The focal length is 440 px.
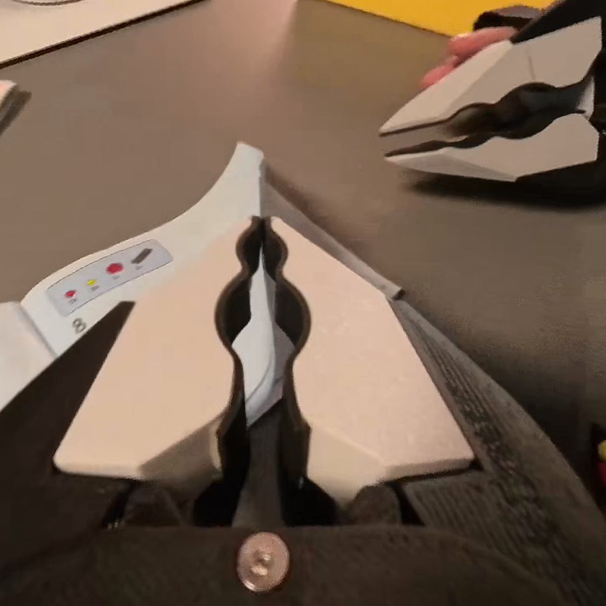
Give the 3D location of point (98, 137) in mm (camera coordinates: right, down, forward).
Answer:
(-120, -97, 234)

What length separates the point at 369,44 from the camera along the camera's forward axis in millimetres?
328

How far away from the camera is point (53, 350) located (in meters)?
0.17

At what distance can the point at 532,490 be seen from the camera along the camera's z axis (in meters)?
0.07

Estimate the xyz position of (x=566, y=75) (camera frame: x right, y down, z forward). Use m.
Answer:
(0.118, -0.105, 0.200)

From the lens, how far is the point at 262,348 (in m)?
0.18

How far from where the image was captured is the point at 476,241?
0.24m

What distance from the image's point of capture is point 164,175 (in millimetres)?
228

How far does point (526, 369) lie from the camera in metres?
0.21

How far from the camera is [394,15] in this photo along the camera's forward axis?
347mm

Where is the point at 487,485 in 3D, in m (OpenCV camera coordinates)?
(0.026, 0.025, 0.067)

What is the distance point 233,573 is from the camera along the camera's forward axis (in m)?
0.05

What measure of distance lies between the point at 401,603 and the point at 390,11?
1.333 ft
